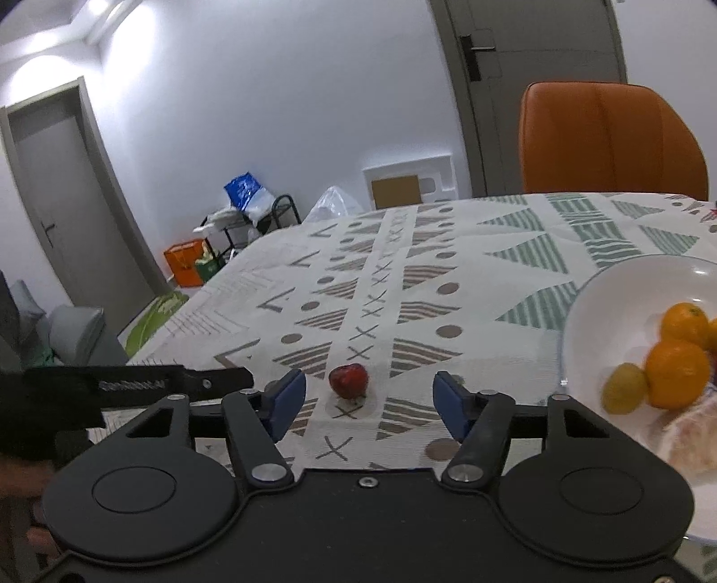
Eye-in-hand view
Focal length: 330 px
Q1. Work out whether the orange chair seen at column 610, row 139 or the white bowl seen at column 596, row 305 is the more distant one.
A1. The orange chair

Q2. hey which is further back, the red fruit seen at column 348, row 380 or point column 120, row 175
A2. Point column 120, row 175

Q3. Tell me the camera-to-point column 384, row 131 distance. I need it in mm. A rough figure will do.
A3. Around 1506 mm

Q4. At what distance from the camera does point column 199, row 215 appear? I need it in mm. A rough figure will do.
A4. Around 2116 mm

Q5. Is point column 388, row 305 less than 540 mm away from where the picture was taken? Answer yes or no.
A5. Yes

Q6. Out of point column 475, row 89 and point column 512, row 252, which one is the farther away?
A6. Point column 475, row 89

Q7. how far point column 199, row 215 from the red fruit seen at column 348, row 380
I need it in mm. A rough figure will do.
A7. Around 2337 mm

